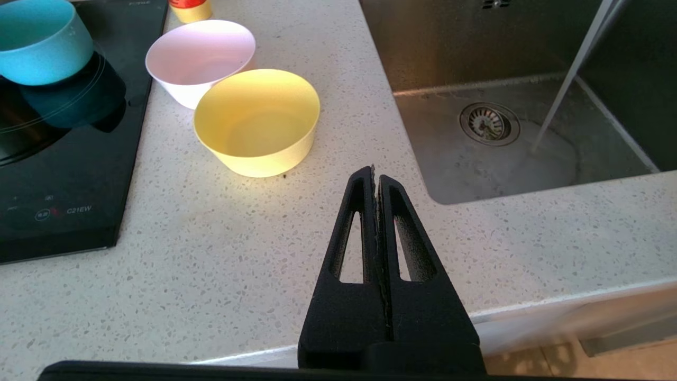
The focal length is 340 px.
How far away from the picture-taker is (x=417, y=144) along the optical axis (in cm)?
62.7

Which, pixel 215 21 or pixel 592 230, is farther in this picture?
pixel 215 21

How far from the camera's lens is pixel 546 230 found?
0.307 m

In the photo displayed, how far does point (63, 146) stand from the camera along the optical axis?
1.229 ft

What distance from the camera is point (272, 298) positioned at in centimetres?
28.4

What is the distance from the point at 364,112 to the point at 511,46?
0.460 metres

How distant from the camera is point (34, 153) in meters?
0.370

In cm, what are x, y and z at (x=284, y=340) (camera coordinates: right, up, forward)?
(-4.3, -11.2, 26.5)

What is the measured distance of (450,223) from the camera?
315 millimetres

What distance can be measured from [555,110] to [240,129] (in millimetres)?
605

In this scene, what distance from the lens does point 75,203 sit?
13.25 inches

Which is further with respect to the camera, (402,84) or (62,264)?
(402,84)

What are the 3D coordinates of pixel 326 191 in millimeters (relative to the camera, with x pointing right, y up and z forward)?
(-14, 4, 337)

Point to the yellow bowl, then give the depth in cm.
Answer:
(258, 120), 37.9 cm

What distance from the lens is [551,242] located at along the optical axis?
302 mm

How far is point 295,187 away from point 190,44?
0.766 feet

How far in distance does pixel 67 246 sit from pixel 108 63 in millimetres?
264

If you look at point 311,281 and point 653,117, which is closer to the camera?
point 311,281
